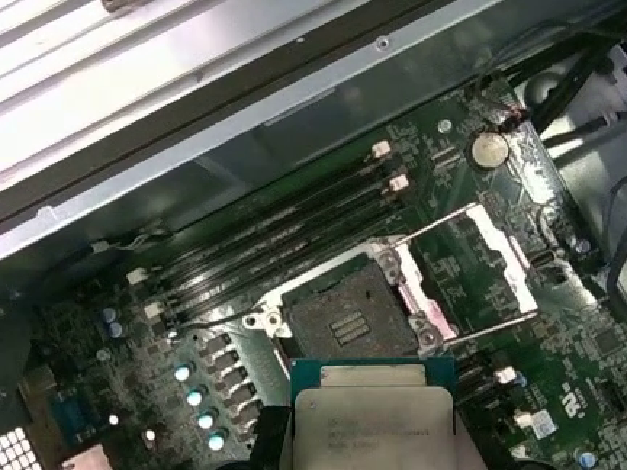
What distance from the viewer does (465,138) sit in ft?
1.044

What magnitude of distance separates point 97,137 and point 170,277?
0.103 metres

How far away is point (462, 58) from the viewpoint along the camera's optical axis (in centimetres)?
26.2

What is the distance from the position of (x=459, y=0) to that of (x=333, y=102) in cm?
7.4

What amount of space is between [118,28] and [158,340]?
0.193m

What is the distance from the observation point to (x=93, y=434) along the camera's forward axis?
315 millimetres

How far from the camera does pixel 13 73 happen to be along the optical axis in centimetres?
35.9

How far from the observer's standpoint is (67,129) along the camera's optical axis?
355 millimetres

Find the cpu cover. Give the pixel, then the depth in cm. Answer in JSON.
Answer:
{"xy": [476, 267], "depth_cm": 31.5}

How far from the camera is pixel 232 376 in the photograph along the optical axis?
1.038 feet

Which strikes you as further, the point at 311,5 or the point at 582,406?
the point at 311,5

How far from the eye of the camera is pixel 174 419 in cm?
32.3

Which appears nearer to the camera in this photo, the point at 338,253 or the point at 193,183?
the point at 193,183

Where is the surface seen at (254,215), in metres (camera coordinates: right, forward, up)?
(-0.032, 0.323, 0.011)

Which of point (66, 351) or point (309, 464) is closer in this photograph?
point (309, 464)

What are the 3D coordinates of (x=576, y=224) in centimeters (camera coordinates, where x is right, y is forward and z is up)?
(14.5, 31.1, 0.6)

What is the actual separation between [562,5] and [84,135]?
276 mm

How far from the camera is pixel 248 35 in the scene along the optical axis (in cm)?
34.9
